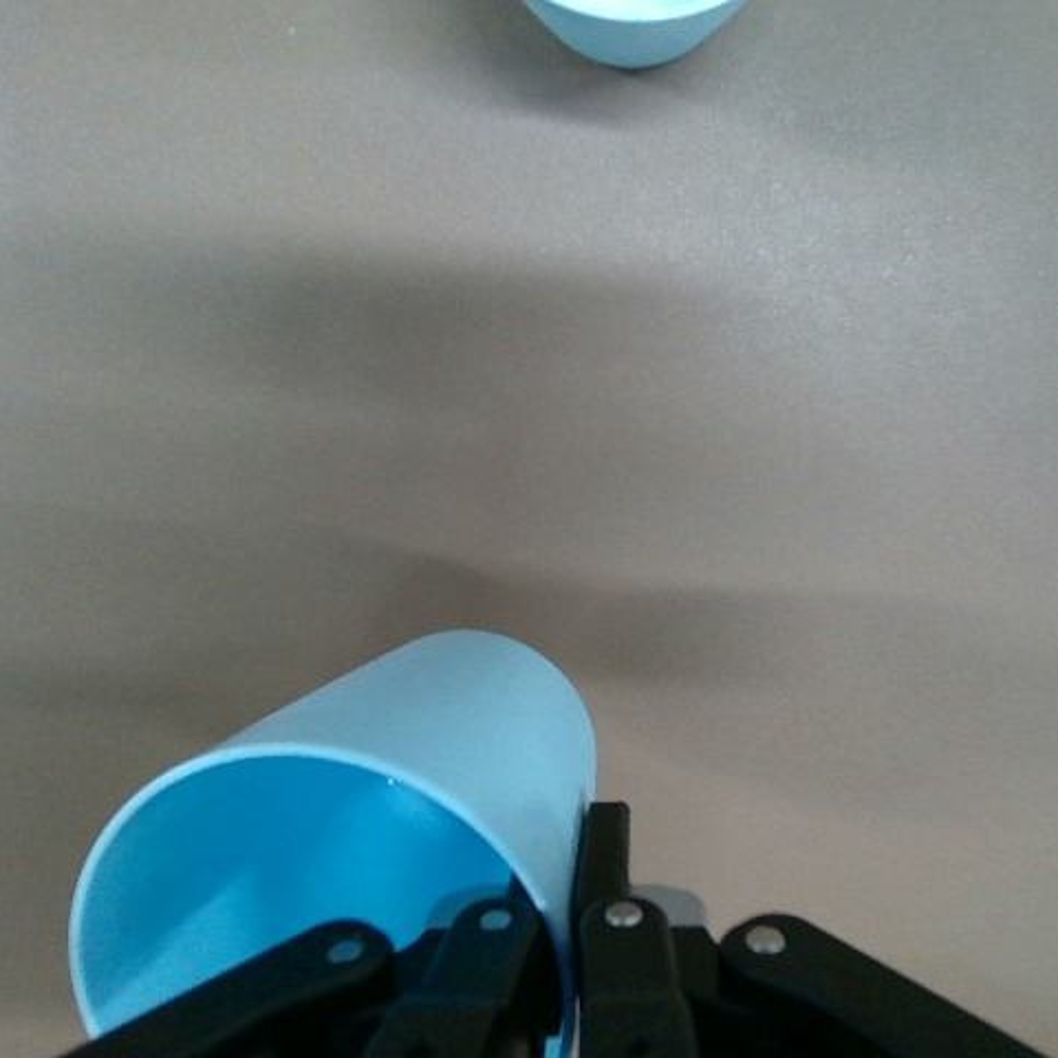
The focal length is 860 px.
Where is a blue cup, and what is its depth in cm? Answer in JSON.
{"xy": [428, 781], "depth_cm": 12.6}
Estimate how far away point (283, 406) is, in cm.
24.4
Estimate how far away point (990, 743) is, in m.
0.276
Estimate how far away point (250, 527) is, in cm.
25.5
